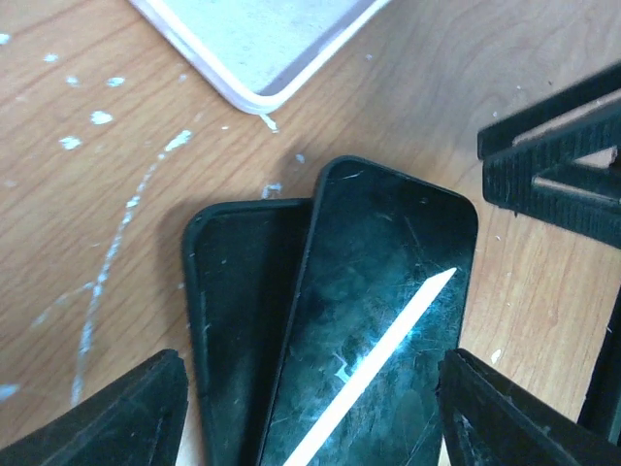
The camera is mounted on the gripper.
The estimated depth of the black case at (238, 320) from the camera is 12.8 cm.
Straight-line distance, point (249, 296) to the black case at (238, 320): 0.9 cm.
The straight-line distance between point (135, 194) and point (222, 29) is 7.0 cm.
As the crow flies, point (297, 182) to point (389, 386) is 8.4 cm.
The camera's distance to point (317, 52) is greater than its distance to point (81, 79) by 3.5 cm.
